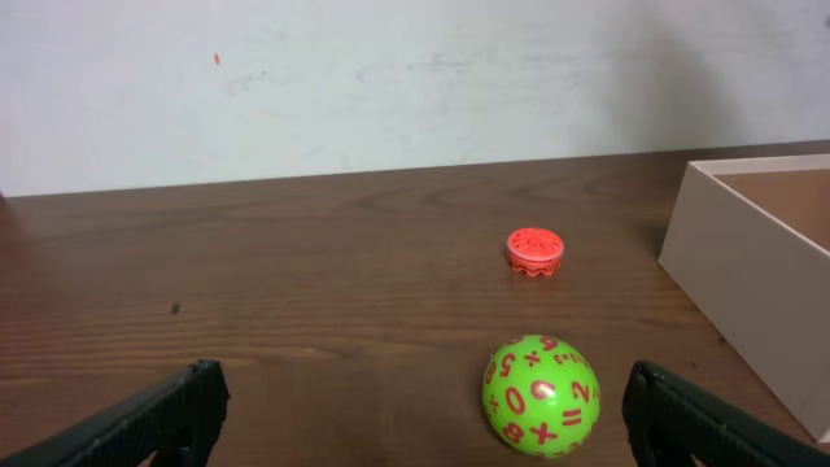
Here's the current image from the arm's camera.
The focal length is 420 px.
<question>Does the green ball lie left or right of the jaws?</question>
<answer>right</answer>
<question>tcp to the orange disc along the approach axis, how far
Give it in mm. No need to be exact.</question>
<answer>277</answer>
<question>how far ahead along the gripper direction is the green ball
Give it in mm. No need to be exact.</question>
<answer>92</answer>
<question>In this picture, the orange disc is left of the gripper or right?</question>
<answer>right</answer>
